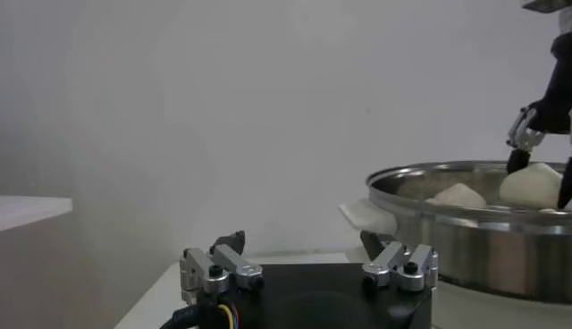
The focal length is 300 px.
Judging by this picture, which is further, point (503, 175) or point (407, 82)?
point (407, 82)

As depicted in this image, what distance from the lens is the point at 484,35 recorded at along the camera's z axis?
23.41 inches

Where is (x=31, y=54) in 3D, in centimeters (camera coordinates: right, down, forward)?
(-55.9, -25.1, 64.3)

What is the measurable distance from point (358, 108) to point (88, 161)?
0.625m

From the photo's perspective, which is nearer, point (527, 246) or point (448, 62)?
point (527, 246)

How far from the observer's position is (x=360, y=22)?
0.601 m

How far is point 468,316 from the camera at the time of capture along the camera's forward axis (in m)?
0.253

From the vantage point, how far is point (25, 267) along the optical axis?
28.56 inches

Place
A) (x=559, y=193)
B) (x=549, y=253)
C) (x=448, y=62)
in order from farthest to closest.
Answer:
(x=448, y=62)
(x=559, y=193)
(x=549, y=253)

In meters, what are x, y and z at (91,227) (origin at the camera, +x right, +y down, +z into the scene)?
(-0.466, 0.139, 0.701)

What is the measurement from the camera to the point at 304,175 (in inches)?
25.97

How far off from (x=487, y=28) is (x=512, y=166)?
347 millimetres

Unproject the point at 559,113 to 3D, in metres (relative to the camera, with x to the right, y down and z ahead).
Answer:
(0.343, -0.069, 0.368)

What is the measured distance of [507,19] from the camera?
1.926 feet

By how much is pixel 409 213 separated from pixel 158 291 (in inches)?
19.97

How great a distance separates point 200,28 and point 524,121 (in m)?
0.598

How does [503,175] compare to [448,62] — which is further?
[448,62]

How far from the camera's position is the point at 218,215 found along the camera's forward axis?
0.683m

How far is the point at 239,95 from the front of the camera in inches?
25.11

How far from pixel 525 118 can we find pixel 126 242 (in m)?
0.812

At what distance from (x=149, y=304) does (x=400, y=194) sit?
1.551ft

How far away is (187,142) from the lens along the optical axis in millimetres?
659

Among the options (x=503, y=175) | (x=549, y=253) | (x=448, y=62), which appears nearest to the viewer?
(x=549, y=253)
